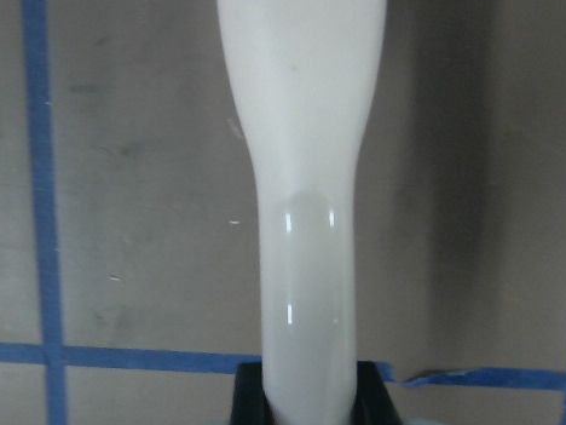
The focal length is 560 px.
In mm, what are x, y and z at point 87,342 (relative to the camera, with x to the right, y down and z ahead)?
(-88, 59, 253)

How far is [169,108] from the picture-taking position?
0.227 m

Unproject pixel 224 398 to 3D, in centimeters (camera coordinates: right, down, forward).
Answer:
(-2.7, 8.6, 26.0)

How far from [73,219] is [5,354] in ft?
0.241

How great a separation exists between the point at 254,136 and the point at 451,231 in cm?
13.3

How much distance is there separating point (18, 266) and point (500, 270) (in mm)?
209

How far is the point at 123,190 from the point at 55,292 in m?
0.057

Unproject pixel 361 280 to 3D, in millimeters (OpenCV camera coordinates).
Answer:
(34, 29, 246)

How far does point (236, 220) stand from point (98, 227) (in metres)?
0.059

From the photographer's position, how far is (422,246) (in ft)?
0.795

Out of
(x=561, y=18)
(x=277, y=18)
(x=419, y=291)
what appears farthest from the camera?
(x=419, y=291)

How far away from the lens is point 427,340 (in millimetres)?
254

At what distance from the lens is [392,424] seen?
125 mm

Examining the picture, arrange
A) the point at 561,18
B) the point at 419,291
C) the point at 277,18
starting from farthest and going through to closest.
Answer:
the point at 419,291
the point at 561,18
the point at 277,18

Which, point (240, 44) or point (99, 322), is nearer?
point (240, 44)

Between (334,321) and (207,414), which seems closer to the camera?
(334,321)

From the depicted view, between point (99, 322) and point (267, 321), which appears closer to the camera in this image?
point (267, 321)

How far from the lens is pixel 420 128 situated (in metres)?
0.229

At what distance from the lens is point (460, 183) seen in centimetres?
23.4

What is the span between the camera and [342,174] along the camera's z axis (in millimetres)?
134

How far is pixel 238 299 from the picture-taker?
0.814 feet

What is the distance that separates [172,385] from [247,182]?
0.102 metres

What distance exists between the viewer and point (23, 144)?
9.04 inches
